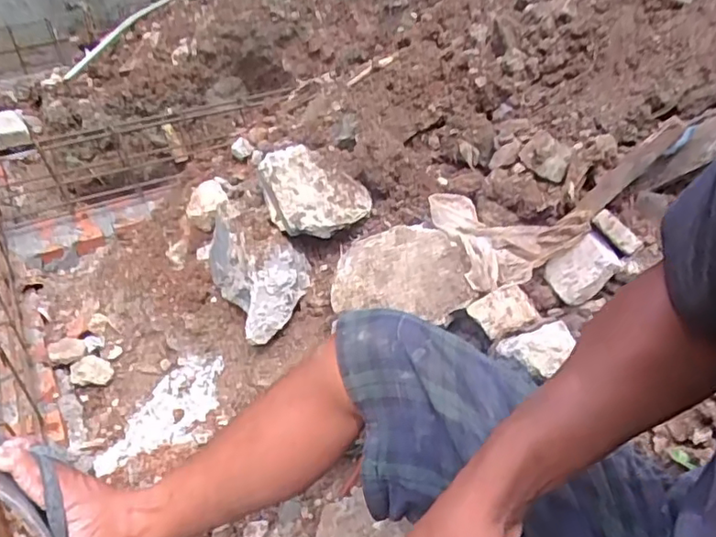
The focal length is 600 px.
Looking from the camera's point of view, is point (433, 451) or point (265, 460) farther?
point (265, 460)

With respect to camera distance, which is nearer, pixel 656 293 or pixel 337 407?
pixel 656 293

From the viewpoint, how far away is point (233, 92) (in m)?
1.656

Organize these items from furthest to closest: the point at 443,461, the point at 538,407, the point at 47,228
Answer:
the point at 47,228 → the point at 443,461 → the point at 538,407

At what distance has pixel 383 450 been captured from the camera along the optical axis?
0.591 m

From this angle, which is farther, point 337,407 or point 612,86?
point 612,86

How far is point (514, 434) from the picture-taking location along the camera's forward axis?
431 mm

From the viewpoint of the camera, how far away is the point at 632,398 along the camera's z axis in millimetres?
432

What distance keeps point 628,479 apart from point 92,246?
1.256 m

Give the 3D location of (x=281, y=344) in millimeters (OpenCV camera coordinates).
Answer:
(-121, 120, 943)

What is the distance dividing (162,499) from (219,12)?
1418 mm

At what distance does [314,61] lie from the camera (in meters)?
1.709

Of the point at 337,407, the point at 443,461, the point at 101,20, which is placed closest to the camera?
the point at 443,461

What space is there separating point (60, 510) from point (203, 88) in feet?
4.104

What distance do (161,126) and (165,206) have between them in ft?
1.427

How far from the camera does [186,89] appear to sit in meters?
1.597

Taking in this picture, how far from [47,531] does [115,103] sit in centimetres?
115.4

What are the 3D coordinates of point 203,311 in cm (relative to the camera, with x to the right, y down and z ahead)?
(-26.5, 7.3, 101.2)

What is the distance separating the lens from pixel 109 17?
2.449 metres

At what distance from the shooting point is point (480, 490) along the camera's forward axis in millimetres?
418

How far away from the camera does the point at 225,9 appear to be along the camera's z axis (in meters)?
1.677

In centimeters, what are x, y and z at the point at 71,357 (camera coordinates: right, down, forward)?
(-52.3, 16.3, 106.0)

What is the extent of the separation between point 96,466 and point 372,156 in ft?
2.158
